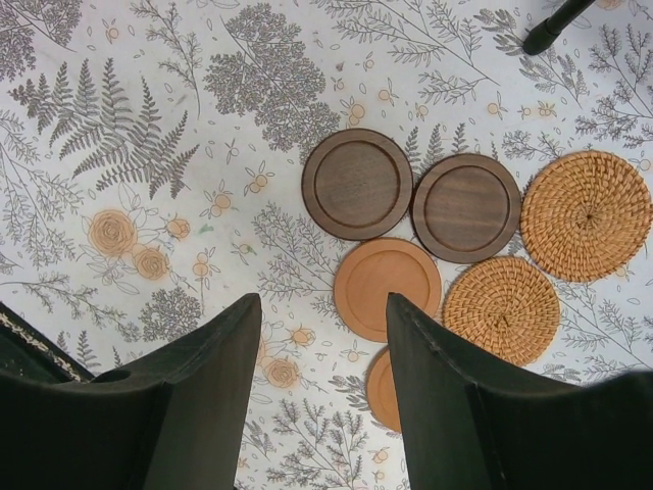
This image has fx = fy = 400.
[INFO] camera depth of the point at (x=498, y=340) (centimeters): 34.0
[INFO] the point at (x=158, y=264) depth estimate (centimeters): 34.0
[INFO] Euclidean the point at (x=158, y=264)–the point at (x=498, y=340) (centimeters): 29.6
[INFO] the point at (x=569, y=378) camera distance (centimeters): 35.1
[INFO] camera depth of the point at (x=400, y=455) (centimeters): 36.3
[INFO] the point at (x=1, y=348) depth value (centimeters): 35.5
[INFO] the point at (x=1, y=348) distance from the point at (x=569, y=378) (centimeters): 50.7
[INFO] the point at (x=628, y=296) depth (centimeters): 34.0
